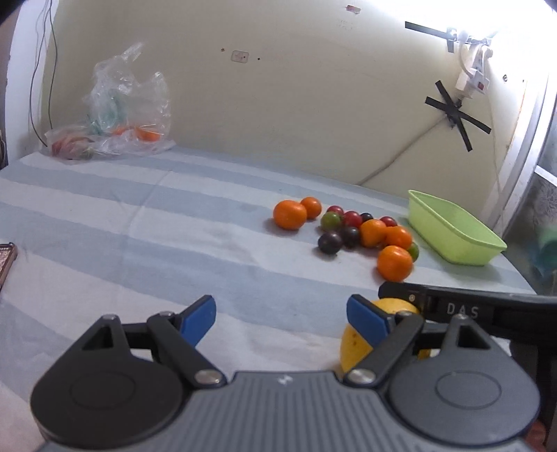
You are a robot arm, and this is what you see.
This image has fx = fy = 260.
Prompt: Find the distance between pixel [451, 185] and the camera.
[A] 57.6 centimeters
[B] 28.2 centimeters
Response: A

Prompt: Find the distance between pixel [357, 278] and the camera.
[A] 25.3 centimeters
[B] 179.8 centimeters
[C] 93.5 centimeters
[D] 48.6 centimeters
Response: A

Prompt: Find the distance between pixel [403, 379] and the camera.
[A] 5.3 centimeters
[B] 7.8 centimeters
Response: A

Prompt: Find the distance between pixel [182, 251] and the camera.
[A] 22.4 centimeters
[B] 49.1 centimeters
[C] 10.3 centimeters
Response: A

